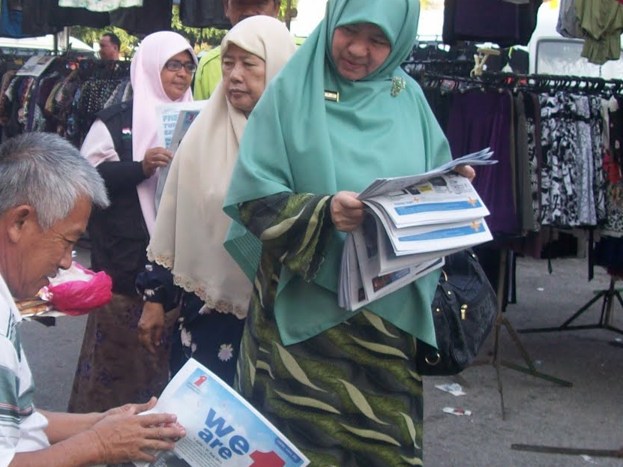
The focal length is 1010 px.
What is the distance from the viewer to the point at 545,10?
12515mm

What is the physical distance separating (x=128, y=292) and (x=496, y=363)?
2799 millimetres

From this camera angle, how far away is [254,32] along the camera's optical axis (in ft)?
10.3

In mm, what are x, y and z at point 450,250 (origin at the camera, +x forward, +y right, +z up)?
(2449, 327, -42)

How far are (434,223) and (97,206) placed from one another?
31.4 inches

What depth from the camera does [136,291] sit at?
12.8ft

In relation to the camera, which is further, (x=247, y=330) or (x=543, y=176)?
(x=543, y=176)

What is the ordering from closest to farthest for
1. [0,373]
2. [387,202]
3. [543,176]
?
[0,373], [387,202], [543,176]

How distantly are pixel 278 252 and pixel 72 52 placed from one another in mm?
7284

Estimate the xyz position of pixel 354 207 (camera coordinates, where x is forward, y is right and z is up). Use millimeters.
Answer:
(2442, 100, 62)

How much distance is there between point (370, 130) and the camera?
2.77 meters

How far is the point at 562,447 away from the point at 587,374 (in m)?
1.52

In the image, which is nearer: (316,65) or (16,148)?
(16,148)

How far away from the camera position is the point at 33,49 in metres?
12.1

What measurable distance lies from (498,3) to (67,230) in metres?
4.76

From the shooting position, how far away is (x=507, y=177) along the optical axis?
577 centimetres

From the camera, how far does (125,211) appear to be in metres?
3.87

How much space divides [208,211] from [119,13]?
4367 mm

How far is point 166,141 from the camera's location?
381 centimetres

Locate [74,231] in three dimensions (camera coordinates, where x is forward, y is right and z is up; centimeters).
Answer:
(207, -49, 1)

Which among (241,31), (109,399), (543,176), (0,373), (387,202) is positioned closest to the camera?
(0,373)

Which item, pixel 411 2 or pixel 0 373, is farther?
pixel 411 2

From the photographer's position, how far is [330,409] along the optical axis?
2.62 meters
